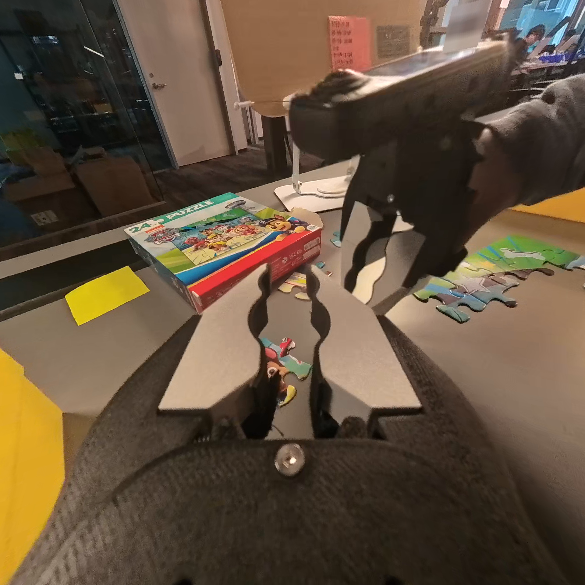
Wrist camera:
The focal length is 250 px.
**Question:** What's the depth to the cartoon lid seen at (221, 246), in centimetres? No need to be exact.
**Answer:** 30

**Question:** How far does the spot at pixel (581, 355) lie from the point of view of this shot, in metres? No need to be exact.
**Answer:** 0.20

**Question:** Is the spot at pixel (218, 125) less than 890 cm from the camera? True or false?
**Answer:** true

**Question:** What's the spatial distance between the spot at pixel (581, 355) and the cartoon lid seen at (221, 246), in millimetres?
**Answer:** 356

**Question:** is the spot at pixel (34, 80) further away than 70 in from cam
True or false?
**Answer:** true

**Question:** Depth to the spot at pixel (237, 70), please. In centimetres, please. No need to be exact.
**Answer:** 34

